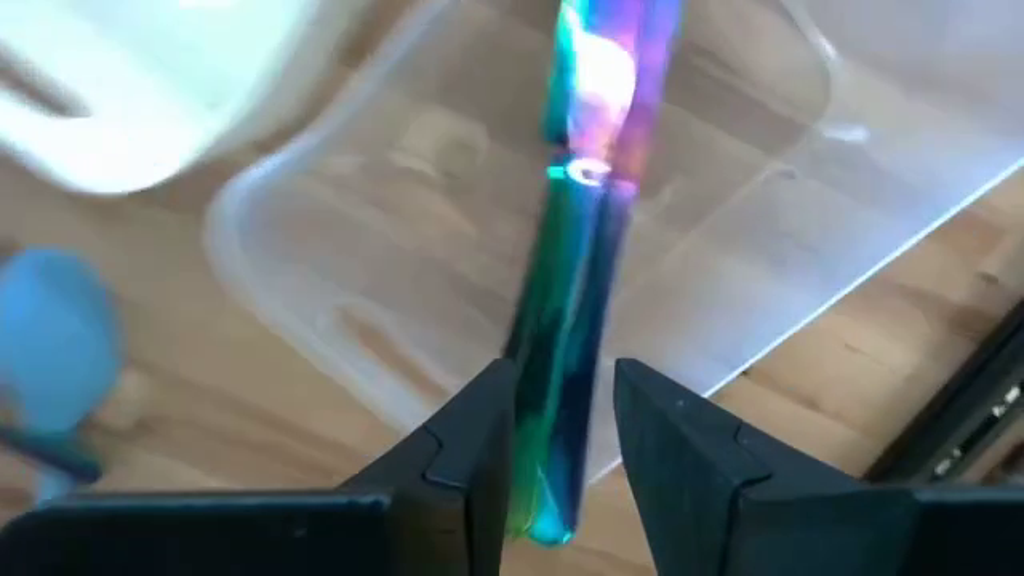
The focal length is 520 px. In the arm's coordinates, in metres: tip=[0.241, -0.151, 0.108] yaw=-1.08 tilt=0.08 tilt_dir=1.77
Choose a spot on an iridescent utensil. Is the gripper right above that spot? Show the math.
Iridescent utensil: at (580, 240)
Going straight down, the gripper lands at: (570, 298)
Offset right in the image: about 0.002 m
Offset up in the image: about 0.016 m
Image right, in the arm's axes = (cos(yaw), sin(yaw)) = (cos(-1.08), sin(-1.08)) = (0.471, -0.882)
Image up, in the arm's axes = (-sin(yaw), cos(yaw)) = (0.882, 0.471)
Move = offset right * image right + offset up * image up = 0.002 * (0.471, -0.882) + 0.016 * (0.882, 0.471) = (0.015, 0.006) m
New position = tip + move = (0.241, -0.151) + (0.015, 0.006) = (0.256, -0.145) m
Distance to move = sqrt(0.015^2 + 0.006^2) = 0.016 m
Lined up (within 0.02 m)? 0.016 < 0.02, so yes
